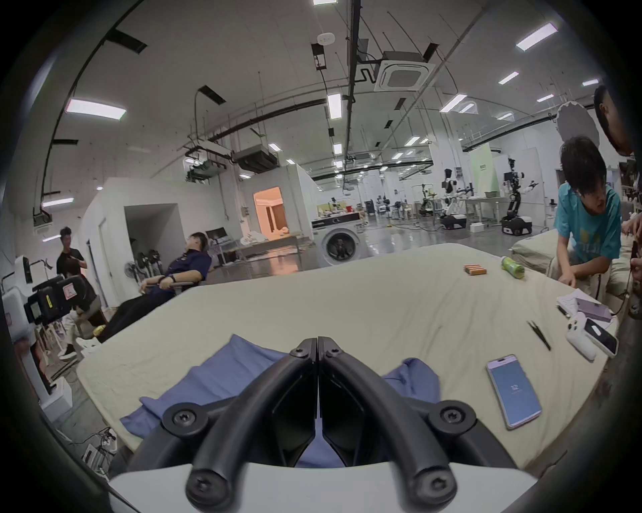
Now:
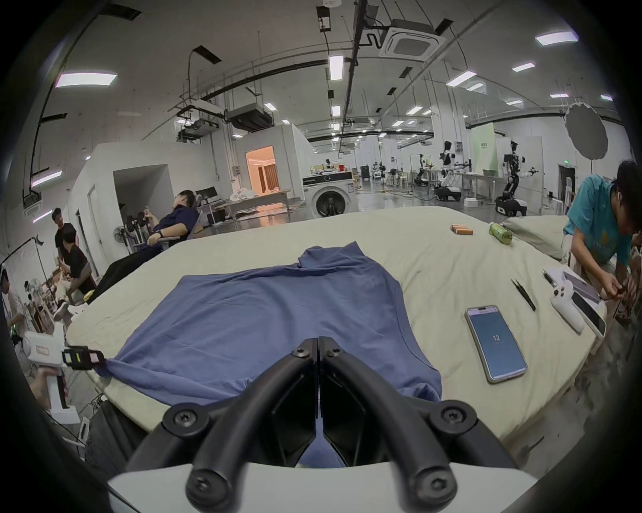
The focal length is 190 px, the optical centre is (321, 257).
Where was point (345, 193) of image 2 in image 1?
[354, 234]
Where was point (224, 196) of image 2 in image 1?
[234, 237]
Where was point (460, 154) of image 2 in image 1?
[461, 179]
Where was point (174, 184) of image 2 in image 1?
[184, 223]
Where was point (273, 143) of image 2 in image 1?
[279, 183]
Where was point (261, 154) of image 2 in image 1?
[268, 194]
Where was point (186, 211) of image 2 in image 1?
[199, 258]
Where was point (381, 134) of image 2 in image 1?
[382, 168]
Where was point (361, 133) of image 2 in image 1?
[363, 169]
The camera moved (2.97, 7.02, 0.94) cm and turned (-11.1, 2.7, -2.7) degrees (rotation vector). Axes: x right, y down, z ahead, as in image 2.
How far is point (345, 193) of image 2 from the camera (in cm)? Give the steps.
In image 1: (354, 234)
Lens distortion: small
Without the rotation = (354, 234) rotated by (11.1, -2.7, 2.7) degrees = (348, 197)
Shift in y = 197 - 193 = 4 px, too small to triangulate
Depth ≈ 212.5 cm
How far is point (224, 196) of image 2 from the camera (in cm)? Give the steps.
In image 1: (234, 237)
Lens distortion: too large to triangulate
Depth ≈ 625.9 cm
